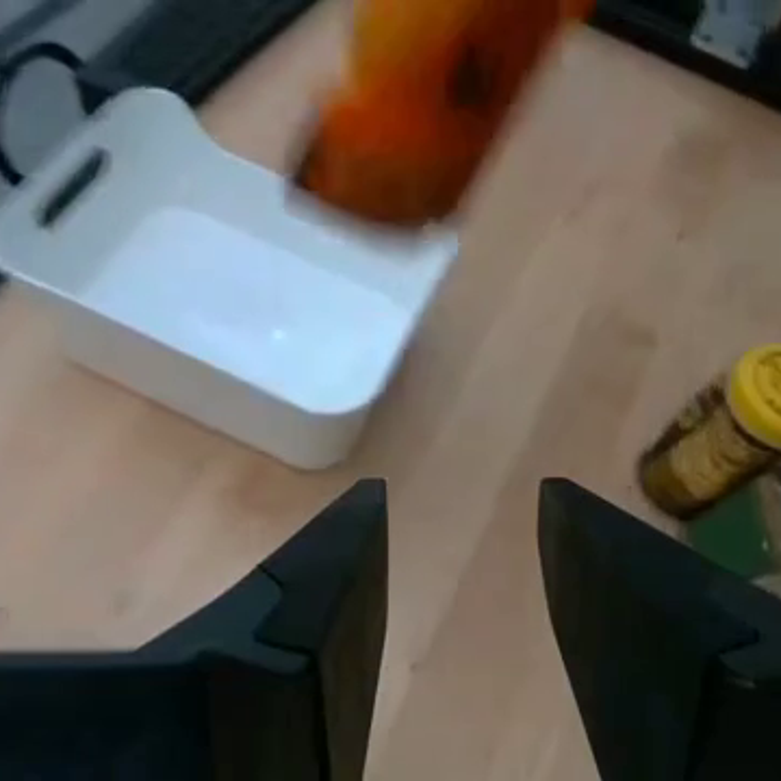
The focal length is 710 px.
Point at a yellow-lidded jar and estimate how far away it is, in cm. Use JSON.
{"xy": [766, 413], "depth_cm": 29.8}
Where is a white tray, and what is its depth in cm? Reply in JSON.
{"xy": [237, 302], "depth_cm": 40.8}
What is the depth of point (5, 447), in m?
0.349
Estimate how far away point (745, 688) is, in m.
0.054
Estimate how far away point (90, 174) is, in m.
0.372
